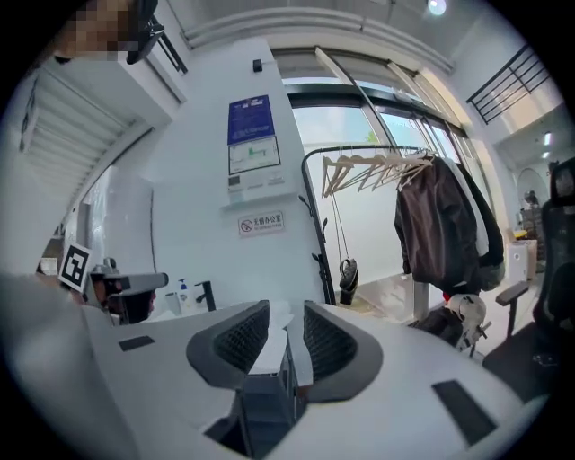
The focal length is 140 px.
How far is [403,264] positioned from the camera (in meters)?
0.839

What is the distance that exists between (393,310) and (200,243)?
1.857 meters

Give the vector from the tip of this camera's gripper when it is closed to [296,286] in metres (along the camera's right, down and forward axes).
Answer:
(0.044, 0.224, 0.569)

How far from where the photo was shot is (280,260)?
2.282 feet

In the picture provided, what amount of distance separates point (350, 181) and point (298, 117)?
1.087 metres

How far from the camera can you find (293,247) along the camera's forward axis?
0.700 m

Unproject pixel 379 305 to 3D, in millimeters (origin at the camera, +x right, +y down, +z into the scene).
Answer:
(942, 751, 1155)

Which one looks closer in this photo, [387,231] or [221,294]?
[221,294]

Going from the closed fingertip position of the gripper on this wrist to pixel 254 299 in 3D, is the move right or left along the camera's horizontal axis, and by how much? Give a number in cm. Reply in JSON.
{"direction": "left", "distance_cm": 17.7}

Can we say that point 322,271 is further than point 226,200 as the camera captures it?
No

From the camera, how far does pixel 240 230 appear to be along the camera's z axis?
720mm

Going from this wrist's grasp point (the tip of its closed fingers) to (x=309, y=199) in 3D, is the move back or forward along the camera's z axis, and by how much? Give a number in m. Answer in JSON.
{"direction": "forward", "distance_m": 0.541}

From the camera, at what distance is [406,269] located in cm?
81.6

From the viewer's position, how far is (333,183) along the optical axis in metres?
0.752

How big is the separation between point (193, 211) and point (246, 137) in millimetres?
563

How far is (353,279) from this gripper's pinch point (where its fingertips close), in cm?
54.9

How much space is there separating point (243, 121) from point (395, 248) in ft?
4.839

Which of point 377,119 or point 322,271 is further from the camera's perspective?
point 377,119

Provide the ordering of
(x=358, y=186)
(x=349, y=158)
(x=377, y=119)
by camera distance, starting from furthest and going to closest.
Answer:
1. (x=377, y=119)
2. (x=358, y=186)
3. (x=349, y=158)

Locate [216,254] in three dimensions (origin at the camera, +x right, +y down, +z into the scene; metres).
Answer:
(-0.406, 0.124, 0.709)

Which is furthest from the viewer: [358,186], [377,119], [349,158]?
[377,119]

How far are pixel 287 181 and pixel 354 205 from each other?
0.541 m

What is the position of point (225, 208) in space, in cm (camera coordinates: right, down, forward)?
(-36.1, -13.7, 73.1)

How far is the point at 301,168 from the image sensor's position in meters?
0.672

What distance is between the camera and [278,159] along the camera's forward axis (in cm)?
70.3

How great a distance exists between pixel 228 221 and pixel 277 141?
550 mm

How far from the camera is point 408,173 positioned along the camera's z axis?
647mm
